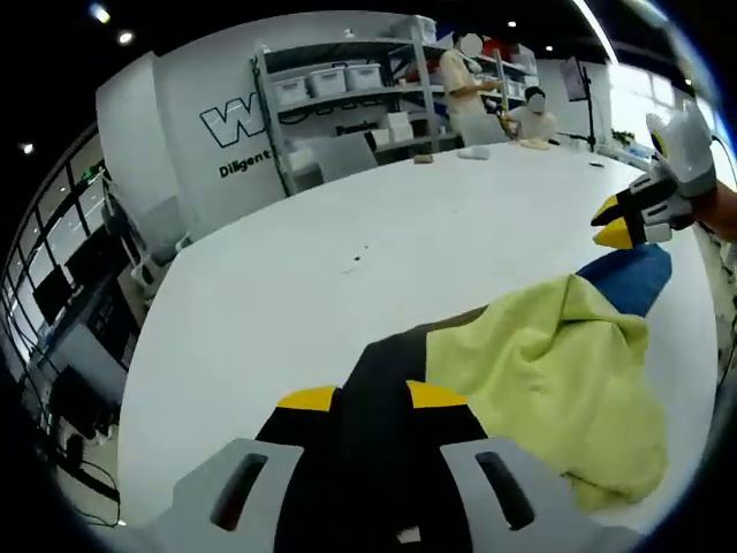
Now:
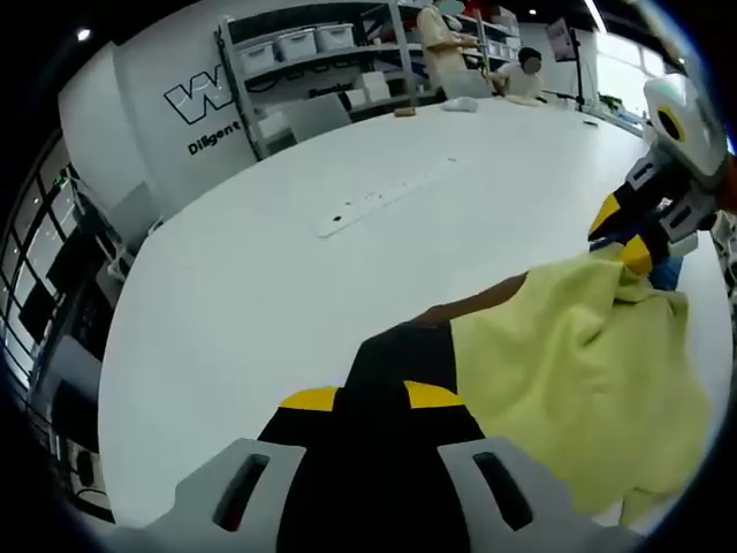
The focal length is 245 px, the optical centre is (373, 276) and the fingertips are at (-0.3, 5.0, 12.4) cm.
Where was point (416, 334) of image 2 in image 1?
[404, 343]
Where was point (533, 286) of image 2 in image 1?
[493, 308]
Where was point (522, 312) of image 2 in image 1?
[479, 329]
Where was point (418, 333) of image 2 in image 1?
[405, 342]
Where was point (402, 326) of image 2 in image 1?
[395, 336]
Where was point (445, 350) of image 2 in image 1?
[422, 357]
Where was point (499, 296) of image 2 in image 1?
[472, 316]
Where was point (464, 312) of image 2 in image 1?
[440, 328]
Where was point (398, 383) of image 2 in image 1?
[397, 384]
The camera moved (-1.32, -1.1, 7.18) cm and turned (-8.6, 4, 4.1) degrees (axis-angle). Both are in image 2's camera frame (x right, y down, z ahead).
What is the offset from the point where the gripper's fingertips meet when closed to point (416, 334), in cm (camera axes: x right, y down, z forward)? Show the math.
Same point in image 1: (404, 343)
Lens distortion: small
Without the rotation = (404, 343) rotated by (8.6, -4, -4.1) degrees = (389, 303)
Disparity in y = 303 - 334 = -31 px
Pixels from centre = 303 - 276 = 27 px
Depth = (focal length · move down - pixels from centre · move ahead) / disparity = (245 · (-1.1) - 27 · 7.18) / (-31) = (-269.5 - 193.86) / (-31) = -463.36 / (-31) = 14.9 cm
Right of the camera ≈ 2.7 cm
Down from the camera ≈ 3.7 cm
From the fingertips = (right, down, depth) - fingertips = (2.7, 3.7, 14.9) - (-0.3, 5.0, 12.4) = (3.0, -1.3, 2.5) cm
Between the fingers? no
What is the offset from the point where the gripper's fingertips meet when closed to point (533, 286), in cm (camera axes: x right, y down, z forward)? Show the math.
Same point in image 1: (493, 308)
Lens distortion: too large to triangulate
Depth by eye ≈ 13.6 cm
Right of the camera ≈ 10.5 cm
Down from the camera ≈ 0.6 cm
From the fingertips = (right, down, depth) - fingertips = (10.5, 0.6, 13.6) - (-0.3, 5.0, 12.4) = (10.8, -4.4, 1.2) cm
Between the fingers? no
